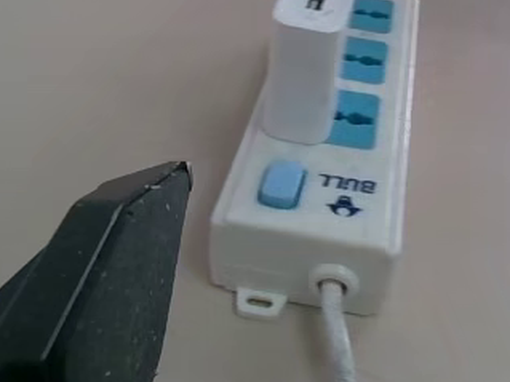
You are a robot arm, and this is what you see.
### Which of the two, the small blue switch at <280, 186> or the charger at <307, 58>, is longer in real life?
a. the charger
b. the small blue switch
a

### The charger at <307, 58> is the goal: which vertical direction on screen gets the small blue switch at <280, 186> there?
a. up
b. down
a

